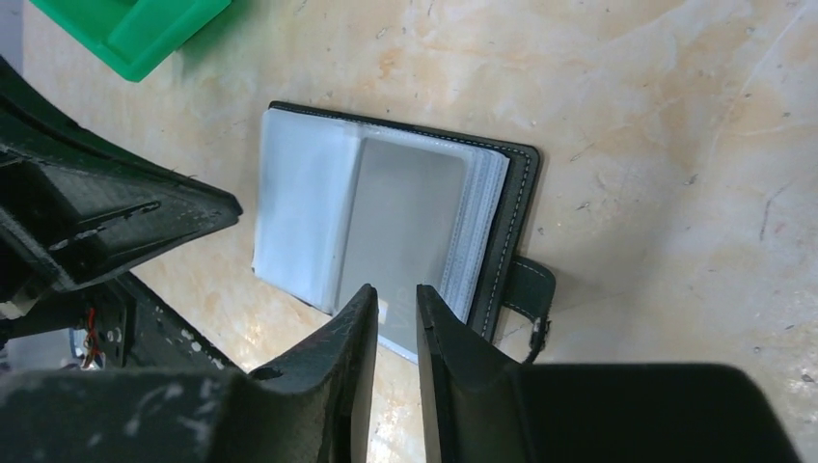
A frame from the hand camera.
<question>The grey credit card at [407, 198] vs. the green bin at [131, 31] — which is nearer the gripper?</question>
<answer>Closest is the grey credit card.</answer>
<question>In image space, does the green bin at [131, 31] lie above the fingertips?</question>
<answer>Yes.</answer>
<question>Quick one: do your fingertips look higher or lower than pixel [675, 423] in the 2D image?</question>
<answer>The fingertips are higher in the 2D image.</answer>
